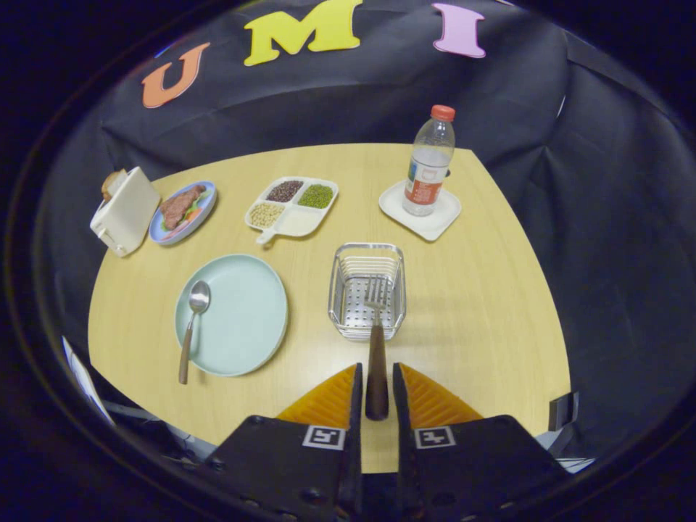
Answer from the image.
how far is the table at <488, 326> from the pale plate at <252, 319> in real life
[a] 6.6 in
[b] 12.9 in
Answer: b
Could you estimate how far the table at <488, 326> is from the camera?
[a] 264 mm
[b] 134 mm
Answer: a
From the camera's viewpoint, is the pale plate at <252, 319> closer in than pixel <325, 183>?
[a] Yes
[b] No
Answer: a
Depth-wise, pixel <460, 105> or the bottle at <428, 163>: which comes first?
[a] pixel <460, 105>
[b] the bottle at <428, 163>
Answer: b
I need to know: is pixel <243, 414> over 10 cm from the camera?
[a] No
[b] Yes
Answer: b
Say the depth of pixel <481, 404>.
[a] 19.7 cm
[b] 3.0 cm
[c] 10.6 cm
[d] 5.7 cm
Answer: a
